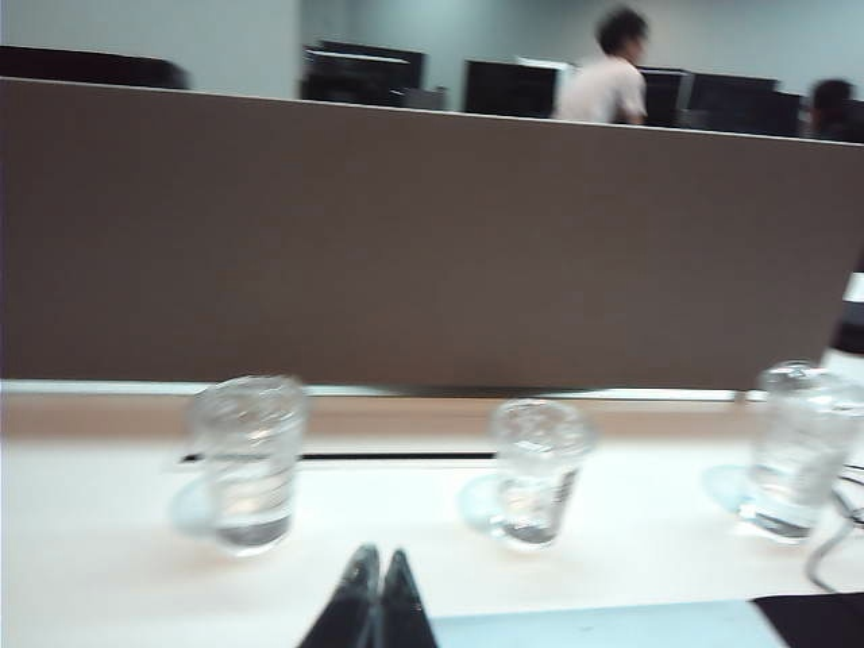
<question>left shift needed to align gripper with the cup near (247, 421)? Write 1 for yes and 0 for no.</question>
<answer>1</answer>
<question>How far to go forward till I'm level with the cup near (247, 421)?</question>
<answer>12.3 in in the pointing direction.</answer>
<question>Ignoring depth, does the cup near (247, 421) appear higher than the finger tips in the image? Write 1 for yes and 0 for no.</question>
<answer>1.</answer>
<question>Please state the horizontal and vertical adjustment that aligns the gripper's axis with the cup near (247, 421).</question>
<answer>Go 5.7 in to the left and 8.5 in down.</answer>
